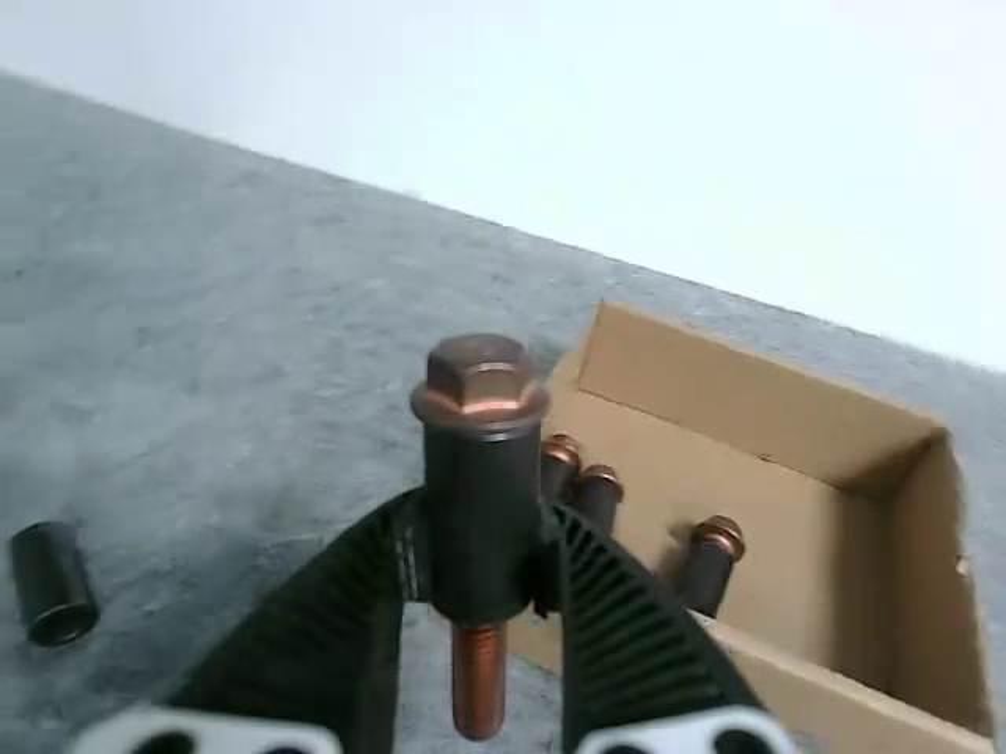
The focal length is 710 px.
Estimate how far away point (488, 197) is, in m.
0.461
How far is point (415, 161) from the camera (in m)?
0.461
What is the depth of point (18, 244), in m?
0.350
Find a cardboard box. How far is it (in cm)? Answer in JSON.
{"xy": [755, 391], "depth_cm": 30.9}
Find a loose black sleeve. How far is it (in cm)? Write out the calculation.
Pixel: (46, 585)
Edges: (32, 525), (69, 642)
Size in pixels = √((69 − 32)² + (642 − 525)²) = 123 px
Real size ≈ 3.7 cm
Distance from the camera = focal length × real size ÷ size in pixels = 710 × 3.7 ÷ 123 = 21.4 cm
